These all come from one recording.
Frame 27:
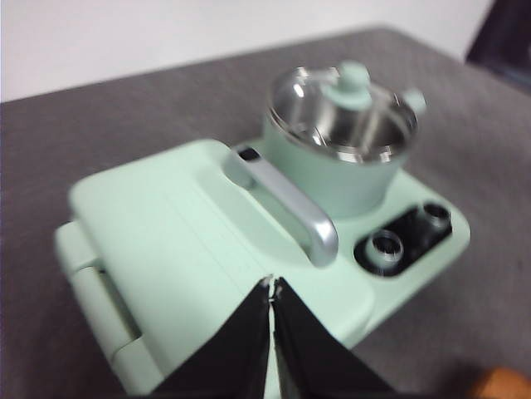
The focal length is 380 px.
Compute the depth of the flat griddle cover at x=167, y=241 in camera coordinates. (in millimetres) ~315 mm
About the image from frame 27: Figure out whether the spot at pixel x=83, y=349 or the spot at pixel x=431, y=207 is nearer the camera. the spot at pixel x=83, y=349
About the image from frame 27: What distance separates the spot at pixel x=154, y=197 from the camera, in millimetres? ~348 mm
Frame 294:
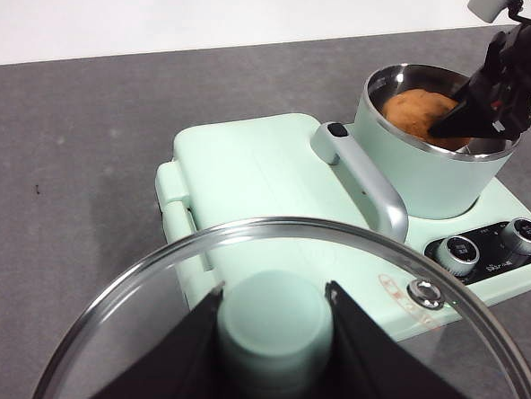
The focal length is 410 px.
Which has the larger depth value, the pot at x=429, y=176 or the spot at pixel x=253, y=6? the spot at pixel x=253, y=6
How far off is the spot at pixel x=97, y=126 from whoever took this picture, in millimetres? ~543 mm
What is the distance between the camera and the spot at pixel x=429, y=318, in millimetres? ~165 mm
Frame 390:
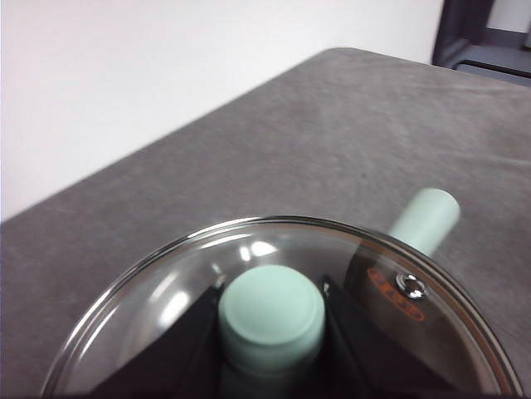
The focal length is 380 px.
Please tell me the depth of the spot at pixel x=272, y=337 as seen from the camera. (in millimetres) ~97 mm
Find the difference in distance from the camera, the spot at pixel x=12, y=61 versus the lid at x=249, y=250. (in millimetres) ~204 mm
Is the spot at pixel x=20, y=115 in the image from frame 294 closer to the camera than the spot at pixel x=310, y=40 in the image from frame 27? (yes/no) yes
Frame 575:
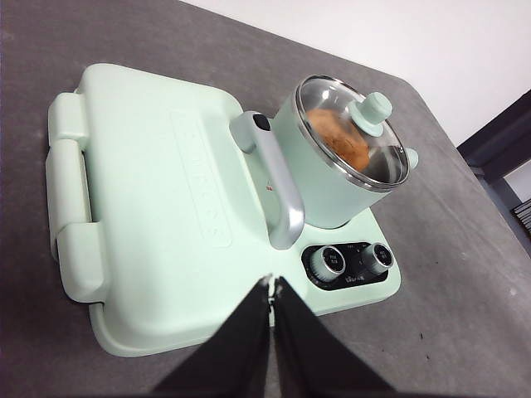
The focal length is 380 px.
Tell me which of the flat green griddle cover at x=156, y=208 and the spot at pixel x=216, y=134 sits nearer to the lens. the flat green griddle cover at x=156, y=208
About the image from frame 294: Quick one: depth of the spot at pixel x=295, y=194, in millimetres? ~375 mm
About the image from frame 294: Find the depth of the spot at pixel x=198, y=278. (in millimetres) ~176 mm
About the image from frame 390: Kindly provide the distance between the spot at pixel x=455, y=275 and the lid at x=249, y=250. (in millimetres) ~255 mm
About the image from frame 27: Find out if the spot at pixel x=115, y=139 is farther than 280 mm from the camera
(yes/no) yes
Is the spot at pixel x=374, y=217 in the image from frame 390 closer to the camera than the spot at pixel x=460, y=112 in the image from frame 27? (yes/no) yes
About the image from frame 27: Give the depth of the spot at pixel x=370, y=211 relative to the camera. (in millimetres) ~406 mm
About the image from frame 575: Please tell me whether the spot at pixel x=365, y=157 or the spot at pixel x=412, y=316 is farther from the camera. the spot at pixel x=412, y=316
